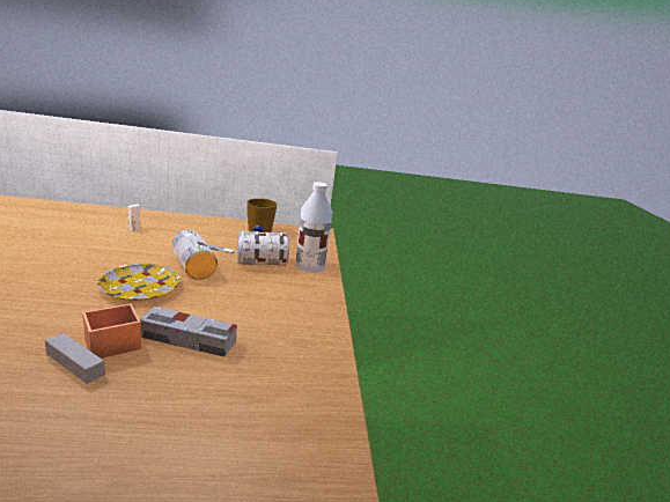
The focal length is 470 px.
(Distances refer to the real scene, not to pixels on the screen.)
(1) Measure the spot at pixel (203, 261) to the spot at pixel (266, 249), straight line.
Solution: About 14.3 cm
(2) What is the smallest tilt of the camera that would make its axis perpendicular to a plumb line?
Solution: About 23°
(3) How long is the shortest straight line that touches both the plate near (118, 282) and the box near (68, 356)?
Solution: About 13.6 cm
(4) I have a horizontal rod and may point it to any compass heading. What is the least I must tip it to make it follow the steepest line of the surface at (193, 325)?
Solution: About 1°
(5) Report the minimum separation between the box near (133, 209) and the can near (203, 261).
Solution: About 17.2 cm
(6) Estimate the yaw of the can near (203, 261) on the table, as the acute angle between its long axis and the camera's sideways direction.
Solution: About 60°
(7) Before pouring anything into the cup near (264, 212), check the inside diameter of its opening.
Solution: About 6.9 cm
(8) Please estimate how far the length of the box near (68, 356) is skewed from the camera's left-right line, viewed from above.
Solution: About 33°
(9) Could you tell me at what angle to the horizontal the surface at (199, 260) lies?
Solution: About 89°
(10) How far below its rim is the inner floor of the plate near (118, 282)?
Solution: About 1.2 cm
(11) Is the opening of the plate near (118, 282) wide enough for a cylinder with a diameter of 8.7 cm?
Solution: Yes
